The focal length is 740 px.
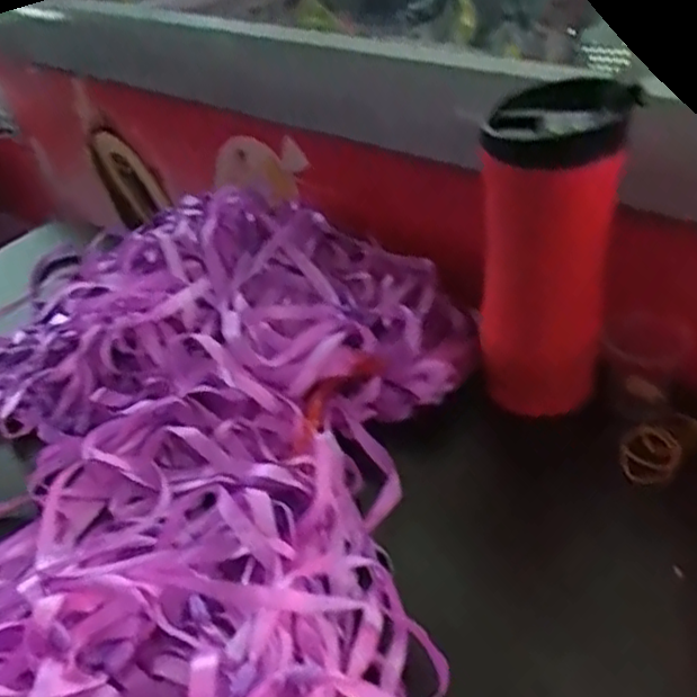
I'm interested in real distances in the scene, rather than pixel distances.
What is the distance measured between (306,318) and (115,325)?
14.3 cm

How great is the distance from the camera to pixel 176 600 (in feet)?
1.194

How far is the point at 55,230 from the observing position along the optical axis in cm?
81.1

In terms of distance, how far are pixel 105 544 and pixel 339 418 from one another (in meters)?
0.155

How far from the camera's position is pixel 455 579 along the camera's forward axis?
532mm

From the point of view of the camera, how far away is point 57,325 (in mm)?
563

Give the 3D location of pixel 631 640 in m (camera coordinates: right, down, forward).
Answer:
(0.195, 0.201, 0.511)

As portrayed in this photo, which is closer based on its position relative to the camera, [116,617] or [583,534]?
[116,617]

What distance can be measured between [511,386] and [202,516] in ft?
0.673

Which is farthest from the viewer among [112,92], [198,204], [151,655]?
[112,92]

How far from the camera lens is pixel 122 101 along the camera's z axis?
0.739 meters

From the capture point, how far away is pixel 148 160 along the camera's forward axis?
907mm

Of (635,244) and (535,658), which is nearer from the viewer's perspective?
(635,244)

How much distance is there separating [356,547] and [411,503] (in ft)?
0.434

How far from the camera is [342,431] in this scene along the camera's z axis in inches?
18.51

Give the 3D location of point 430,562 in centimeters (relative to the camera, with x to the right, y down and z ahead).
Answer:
(5.9, 15.3, 53.0)

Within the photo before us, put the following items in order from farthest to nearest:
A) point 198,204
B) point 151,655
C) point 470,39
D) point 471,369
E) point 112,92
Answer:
point 470,39, point 112,92, point 198,204, point 471,369, point 151,655

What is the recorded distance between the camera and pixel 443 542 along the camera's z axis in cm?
52.8

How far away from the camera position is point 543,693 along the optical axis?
0.526 metres

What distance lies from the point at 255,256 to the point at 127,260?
0.376 feet

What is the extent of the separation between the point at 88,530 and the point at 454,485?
0.788 feet

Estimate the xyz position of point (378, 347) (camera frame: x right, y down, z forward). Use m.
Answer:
(0.020, -0.001, 0.483)
